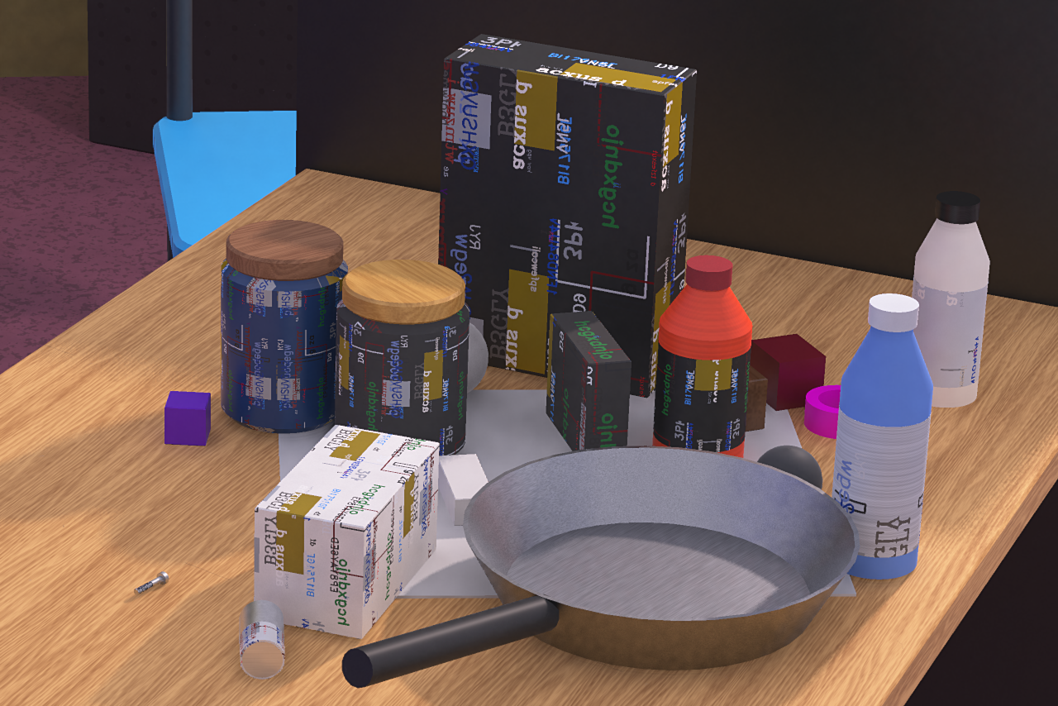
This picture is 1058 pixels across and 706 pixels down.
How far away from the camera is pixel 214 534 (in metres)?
2.120

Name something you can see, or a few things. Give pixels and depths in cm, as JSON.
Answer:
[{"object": "box", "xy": [347, 530], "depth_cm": 197.0}, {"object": "jar", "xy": [280, 325], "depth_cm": 222.2}]

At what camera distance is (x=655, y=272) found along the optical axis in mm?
2301

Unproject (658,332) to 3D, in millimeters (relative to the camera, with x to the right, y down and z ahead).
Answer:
(89, -14, 2331)

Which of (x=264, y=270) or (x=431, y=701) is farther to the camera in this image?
(x=264, y=270)

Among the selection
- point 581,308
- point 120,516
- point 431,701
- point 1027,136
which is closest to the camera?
point 431,701

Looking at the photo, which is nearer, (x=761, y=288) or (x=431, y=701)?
(x=431, y=701)

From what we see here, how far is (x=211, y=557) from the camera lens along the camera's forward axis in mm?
2090

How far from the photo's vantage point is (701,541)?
212.3 cm

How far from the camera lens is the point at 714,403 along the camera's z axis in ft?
7.240

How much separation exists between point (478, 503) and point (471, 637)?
195 millimetres

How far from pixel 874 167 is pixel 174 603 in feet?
2.489

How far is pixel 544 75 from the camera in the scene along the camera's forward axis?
2280 millimetres

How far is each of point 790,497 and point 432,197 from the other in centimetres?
65.8

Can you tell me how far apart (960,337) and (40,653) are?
707 mm

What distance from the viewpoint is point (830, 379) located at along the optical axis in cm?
238.4

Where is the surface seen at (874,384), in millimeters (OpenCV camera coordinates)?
(209, 19, 2048)

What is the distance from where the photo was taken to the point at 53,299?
4389mm
